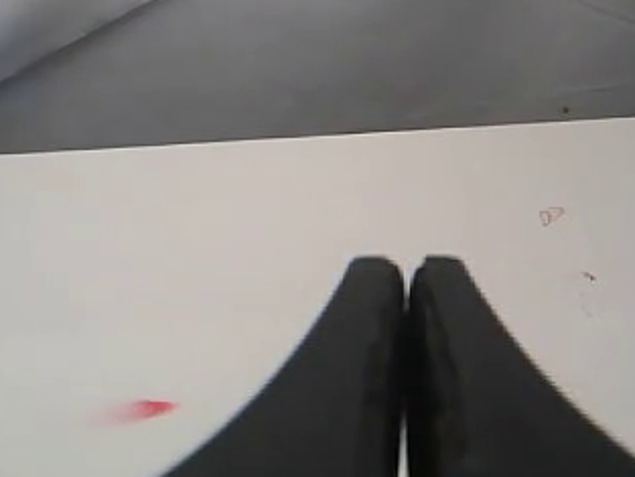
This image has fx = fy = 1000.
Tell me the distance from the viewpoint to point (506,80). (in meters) I'd estimate 0.932 m.
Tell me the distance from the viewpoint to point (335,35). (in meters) I'd estimate 0.930 m.
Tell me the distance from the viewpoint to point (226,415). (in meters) I'd estimate 0.470 m.
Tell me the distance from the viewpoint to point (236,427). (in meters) I'd estimate 0.082 m.
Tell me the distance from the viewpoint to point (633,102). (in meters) I'd estimate 0.930 m.
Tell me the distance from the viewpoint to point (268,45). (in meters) I'd estimate 0.942 m.
